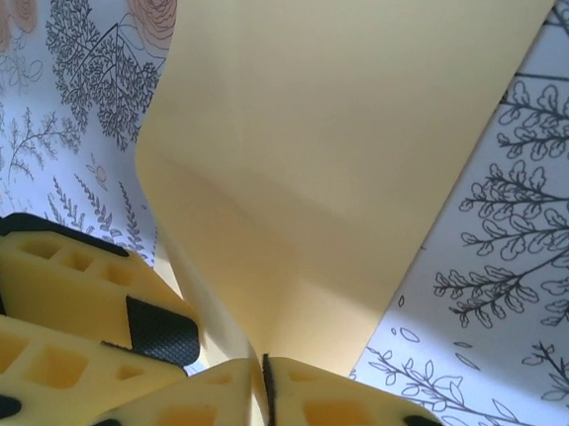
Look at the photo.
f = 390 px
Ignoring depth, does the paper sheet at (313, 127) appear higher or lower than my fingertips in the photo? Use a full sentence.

The paper sheet at (313, 127) is higher in the photo.

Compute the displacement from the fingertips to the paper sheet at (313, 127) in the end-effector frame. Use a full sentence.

The displacement from the fingertips to the paper sheet at (313, 127) in the end-effector frame is 14 millimetres to the right, 53 millimetres up and 32 millimetres forward.

